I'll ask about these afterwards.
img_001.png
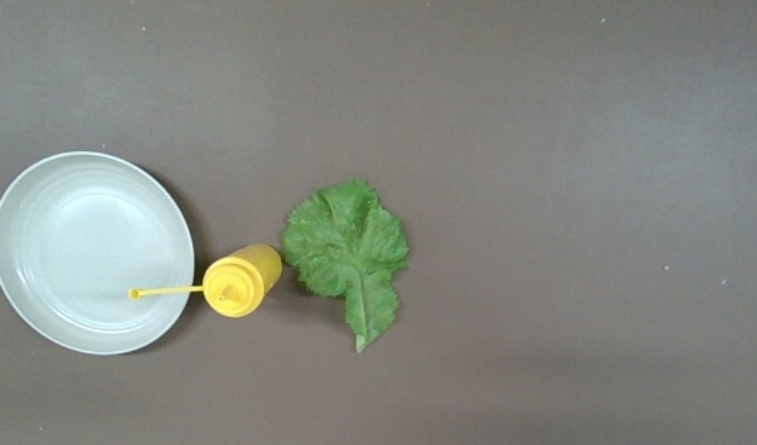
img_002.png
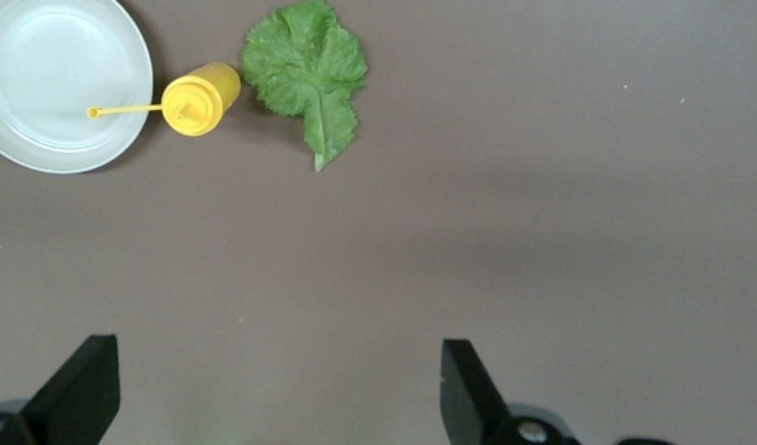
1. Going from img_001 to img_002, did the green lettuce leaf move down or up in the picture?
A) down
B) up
B
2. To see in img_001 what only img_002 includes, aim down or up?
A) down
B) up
A
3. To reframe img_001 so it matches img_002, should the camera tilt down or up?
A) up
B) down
B
